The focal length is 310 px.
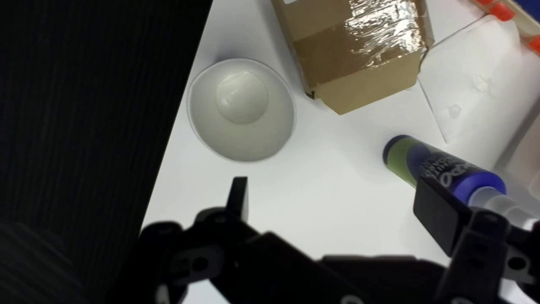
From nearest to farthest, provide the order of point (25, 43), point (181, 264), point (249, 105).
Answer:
1. point (181, 264)
2. point (249, 105)
3. point (25, 43)

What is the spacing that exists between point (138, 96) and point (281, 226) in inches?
34.60

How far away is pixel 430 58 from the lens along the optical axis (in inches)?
14.82

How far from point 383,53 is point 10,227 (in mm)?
1482

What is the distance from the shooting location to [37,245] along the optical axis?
4.030 feet

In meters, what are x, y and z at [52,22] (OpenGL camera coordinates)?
(-0.715, 0.426, -1.006)

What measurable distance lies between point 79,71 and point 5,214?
25.06 inches

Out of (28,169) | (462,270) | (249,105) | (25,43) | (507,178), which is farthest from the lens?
(28,169)

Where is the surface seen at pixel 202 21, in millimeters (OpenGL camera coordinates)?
(-234, 442, -1040)

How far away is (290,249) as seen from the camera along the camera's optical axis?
9.1 centimetres

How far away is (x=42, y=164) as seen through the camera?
1139mm

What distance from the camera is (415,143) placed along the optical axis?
1.224 feet

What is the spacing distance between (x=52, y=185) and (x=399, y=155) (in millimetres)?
1263

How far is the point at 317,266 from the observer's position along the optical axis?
0.274 ft

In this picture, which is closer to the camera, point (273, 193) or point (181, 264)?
point (181, 264)

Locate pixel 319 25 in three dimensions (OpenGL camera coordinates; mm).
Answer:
(46, 127, -306)

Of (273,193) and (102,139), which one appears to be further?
(102,139)

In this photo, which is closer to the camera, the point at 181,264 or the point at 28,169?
the point at 181,264

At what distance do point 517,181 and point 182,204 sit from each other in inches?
17.02

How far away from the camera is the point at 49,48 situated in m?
1.029

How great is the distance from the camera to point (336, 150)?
40.5 centimetres

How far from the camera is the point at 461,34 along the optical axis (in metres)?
0.371

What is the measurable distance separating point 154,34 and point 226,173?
84.2cm
